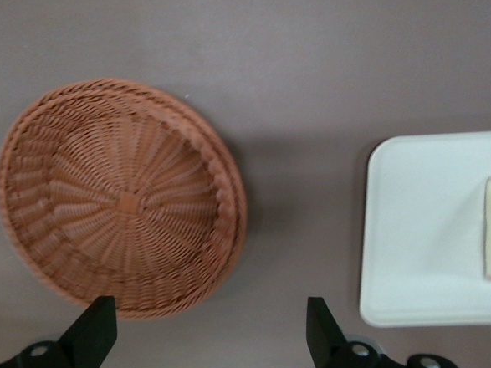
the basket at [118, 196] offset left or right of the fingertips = 5.4 inches left
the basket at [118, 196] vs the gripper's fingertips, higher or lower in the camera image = higher
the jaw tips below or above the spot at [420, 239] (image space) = below
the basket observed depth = 16.1 inches
